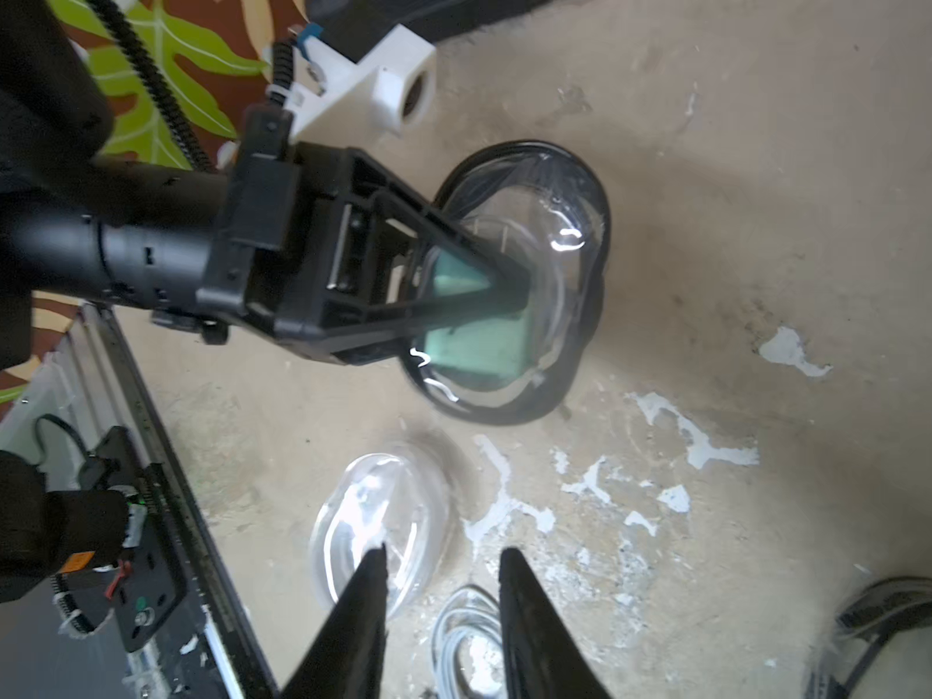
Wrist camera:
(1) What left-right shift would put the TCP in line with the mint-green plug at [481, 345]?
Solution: 0.016 m right
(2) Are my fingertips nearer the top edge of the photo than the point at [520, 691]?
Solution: Yes
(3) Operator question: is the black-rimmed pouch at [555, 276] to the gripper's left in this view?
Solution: No
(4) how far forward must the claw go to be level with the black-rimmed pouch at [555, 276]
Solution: 0.088 m
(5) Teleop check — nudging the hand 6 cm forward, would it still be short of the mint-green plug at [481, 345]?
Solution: Yes
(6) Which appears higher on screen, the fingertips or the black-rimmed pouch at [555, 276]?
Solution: The black-rimmed pouch at [555, 276]
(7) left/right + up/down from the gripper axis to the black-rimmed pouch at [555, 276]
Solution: 0.045 m right; 0.042 m up
